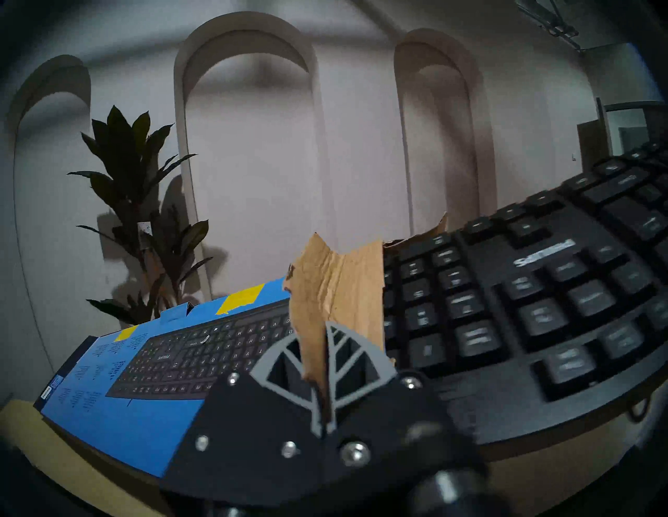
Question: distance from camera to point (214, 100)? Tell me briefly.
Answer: 138 cm or so.

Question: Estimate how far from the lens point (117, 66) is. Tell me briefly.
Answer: Maybe 104 cm.

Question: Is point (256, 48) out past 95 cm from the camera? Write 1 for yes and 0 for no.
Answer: 1

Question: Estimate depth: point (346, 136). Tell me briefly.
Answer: Maybe 144 cm.

